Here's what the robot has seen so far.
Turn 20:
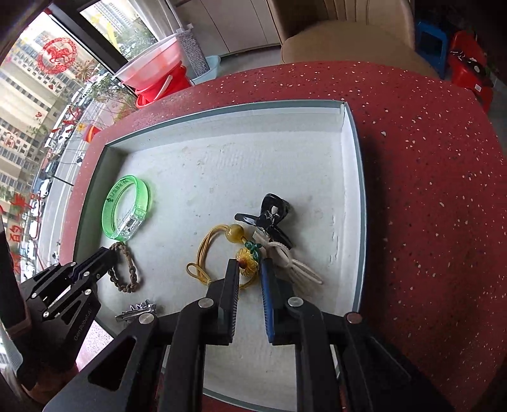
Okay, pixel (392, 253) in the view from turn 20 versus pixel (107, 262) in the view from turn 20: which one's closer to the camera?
pixel (392, 253) in the view from turn 20
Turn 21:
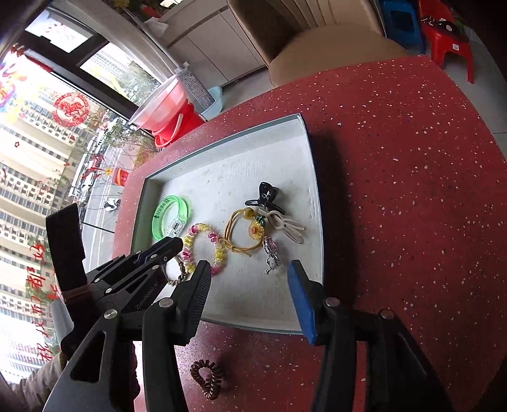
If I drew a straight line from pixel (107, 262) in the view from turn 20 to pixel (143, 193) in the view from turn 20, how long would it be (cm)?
8.4 cm
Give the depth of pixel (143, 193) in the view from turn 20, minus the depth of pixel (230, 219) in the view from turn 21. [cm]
-4.6 cm
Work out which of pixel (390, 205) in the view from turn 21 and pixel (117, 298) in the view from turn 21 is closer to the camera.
pixel (117, 298) in the view from turn 21
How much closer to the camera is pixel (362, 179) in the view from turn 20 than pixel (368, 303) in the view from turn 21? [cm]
3.9 cm
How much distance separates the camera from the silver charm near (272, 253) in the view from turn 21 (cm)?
18.7 cm
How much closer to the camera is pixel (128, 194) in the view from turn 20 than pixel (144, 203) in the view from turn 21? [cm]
11.4 cm
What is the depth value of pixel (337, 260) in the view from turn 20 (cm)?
11.8 cm
